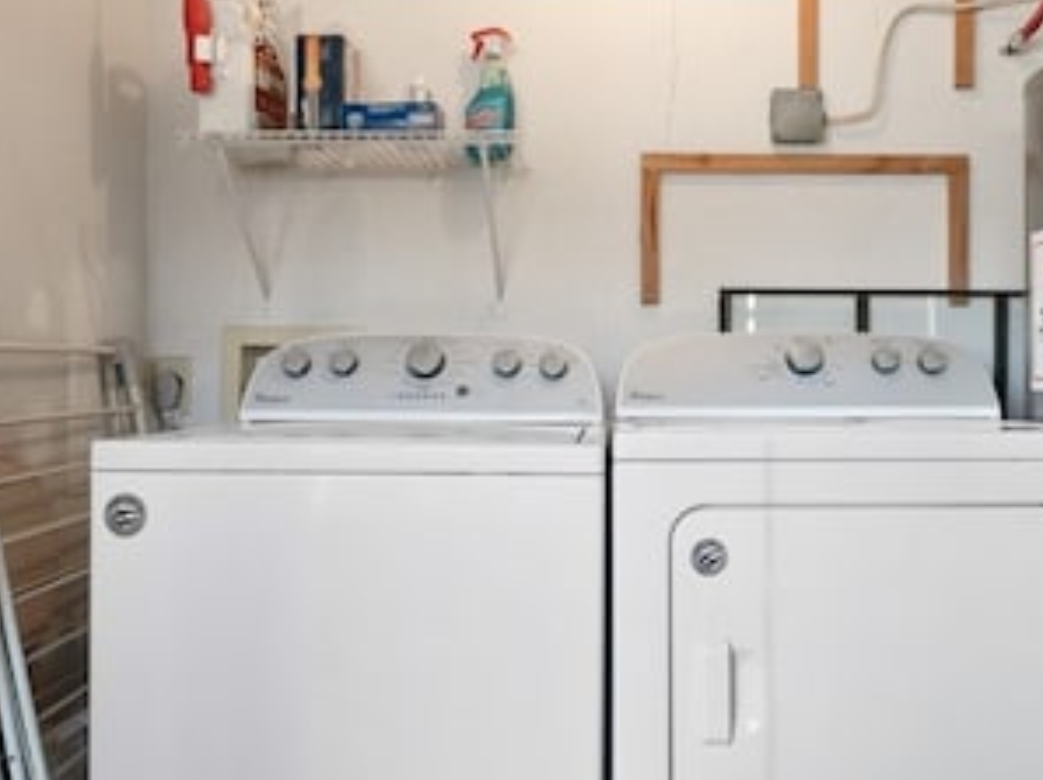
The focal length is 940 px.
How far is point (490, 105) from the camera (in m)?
1.908
